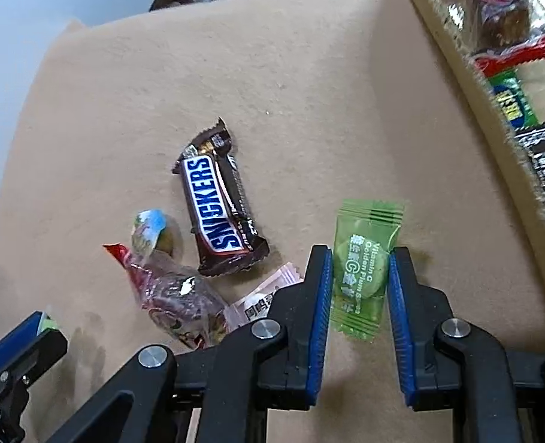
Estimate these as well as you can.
1. Is the separation between point <269, 398> and the camera under 10 centimeters? Reply YES or NO.
YES
2. is point <527, 310> further away than 30 centimeters from cam
Reply YES or NO.
NO
3. how far away is point <531, 274> from the camera in this shot
(Unit: cm) Just the number.
13.3
4. I want to know how far point <97, 254> is from the camera. (Unit: cm) Just the number.
23.6
5. Work out whether point <151, 280> or point <242, 20> is the more distant one.
point <242, 20>
6. What is the depth value of point <362, 261> (cm)? Just the number.
12.0
